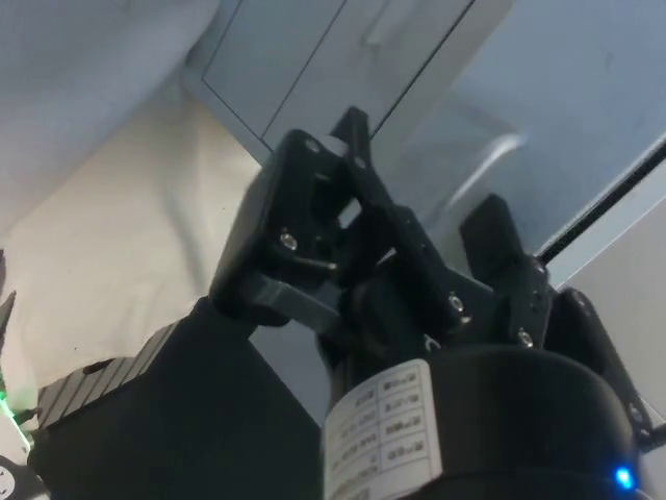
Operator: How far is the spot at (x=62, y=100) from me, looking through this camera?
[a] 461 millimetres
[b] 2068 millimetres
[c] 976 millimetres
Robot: [a]
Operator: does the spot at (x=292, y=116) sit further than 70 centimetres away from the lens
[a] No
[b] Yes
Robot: [a]
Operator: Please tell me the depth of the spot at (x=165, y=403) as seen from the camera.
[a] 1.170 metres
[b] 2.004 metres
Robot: [a]
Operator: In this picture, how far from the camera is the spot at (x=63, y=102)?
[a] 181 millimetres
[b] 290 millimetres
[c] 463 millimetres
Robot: [c]
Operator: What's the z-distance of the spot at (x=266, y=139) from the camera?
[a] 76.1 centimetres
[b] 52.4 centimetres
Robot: [b]
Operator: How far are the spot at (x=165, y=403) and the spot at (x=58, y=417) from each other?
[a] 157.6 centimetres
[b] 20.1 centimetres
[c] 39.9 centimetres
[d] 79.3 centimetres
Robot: [b]
